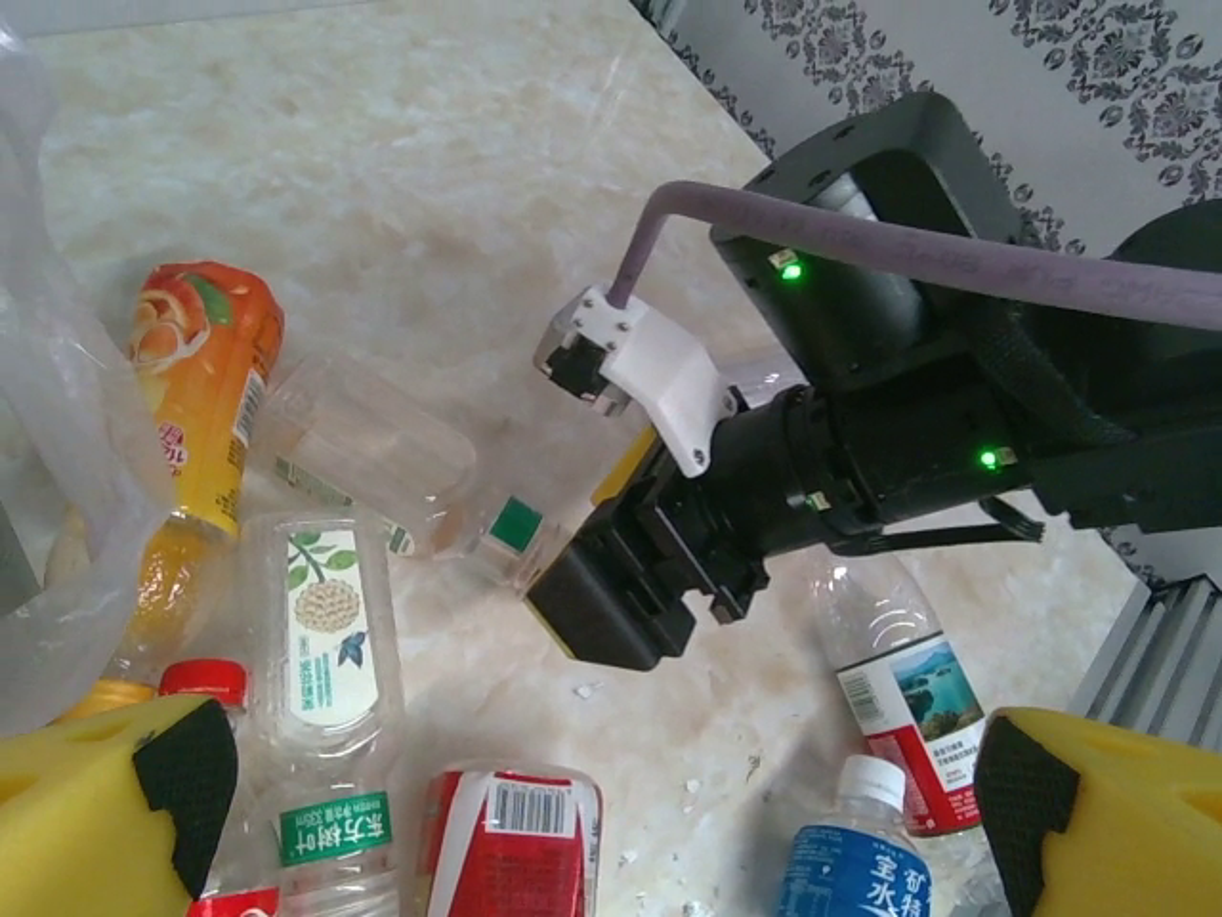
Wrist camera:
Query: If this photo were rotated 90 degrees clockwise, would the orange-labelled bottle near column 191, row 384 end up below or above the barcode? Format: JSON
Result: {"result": "above"}
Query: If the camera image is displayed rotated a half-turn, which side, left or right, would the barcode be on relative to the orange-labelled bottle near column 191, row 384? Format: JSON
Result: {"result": "left"}
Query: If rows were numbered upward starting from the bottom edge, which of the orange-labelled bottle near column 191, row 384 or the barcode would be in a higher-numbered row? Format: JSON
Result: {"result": "the orange-labelled bottle"}
